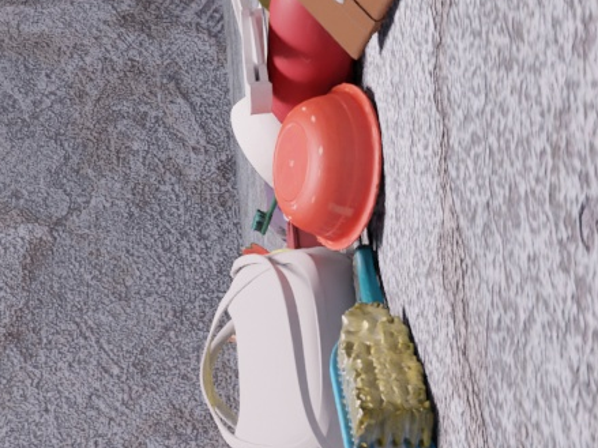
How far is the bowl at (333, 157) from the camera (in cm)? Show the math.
Endpoints: (341, 83), (341, 251)
Actual size ≈ 12.9 cm
Size in pixels = 251 - 83 = 168 px
Focal length ≈ 1250 px
Depth = focal length * actual size / size in pixels = 1250 * 12.9 / 168 = 96.0 cm
